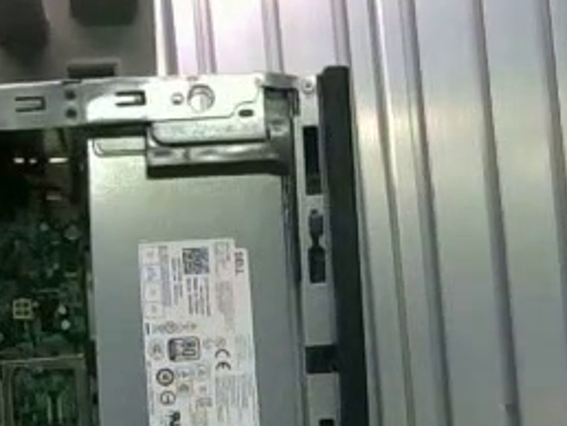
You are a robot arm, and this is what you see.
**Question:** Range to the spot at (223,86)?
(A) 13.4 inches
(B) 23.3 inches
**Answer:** A

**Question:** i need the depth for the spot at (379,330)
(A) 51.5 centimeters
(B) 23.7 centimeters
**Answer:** A

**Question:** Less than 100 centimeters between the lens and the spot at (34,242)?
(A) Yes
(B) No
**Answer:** A

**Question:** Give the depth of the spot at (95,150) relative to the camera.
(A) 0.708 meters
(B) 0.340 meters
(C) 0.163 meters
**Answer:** B

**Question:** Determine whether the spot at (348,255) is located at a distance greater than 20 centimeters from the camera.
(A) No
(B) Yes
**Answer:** B

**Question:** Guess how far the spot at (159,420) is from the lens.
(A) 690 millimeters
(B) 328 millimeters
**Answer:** B

